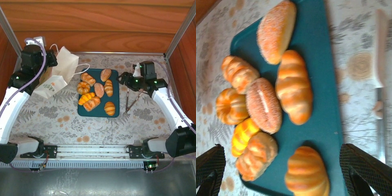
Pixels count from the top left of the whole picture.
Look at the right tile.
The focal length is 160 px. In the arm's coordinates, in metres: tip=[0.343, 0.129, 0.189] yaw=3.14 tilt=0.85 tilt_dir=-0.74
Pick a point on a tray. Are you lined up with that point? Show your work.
Tray: at (319, 81)
Spot straight below the gripper: (360, 126)
Offset right in the image ≈ -0.058 m
Offset up in the image ≈ 0.071 m
Image right, in the arm's axes = (cos(yaw), sin(yaw)) = (cos(3.14), sin(3.14)) = (-1.000, 0.002)
Image up, in the arm's axes = (-sin(yaw), cos(yaw)) = (-0.002, -1.000)
Move = offset right * image right + offset up * image up = -0.058 * (-1.000, 0.002) + 0.071 * (-0.002, -1.000) = (0.058, -0.071) m
New position = tip + move = (0.343, 0.129) + (0.058, -0.071) = (0.401, 0.058) m
Distance to move = sqrt(0.058^2 + (-0.071)^2) = 0.092 m
Lined up (within 0.02 m)? 0.092 >= 0.02, so no
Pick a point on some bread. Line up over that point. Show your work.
Bread: at (264, 104)
Spot straight below the gripper: (360, 126)
Offset right in the image ≈ -0.144 m
Offset up in the image ≈ 0.036 m
Image right, in the arm's axes = (cos(yaw), sin(yaw)) = (cos(3.14), sin(3.14)) = (-1.000, 0.002)
Image up, in the arm's axes = (-sin(yaw), cos(yaw)) = (-0.002, -1.000)
Move = offset right * image right + offset up * image up = -0.144 * (-1.000, 0.002) + 0.036 * (-0.002, -1.000) = (0.144, -0.036) m
New position = tip + move = (0.343, 0.129) + (0.144, -0.036) = (0.487, 0.093) m
Distance to move = sqrt(0.144^2 + (-0.036)^2) = 0.148 m
Lined up before moving (within 0.02 m)? 0.148 >= 0.02, so no
